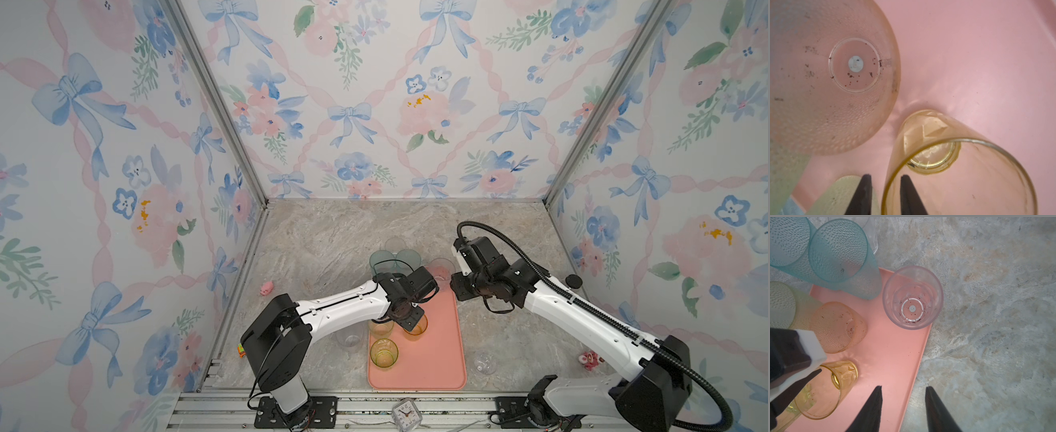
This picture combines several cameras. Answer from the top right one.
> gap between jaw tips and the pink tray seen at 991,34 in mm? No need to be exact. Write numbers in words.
one hundred thirty-five millimetres
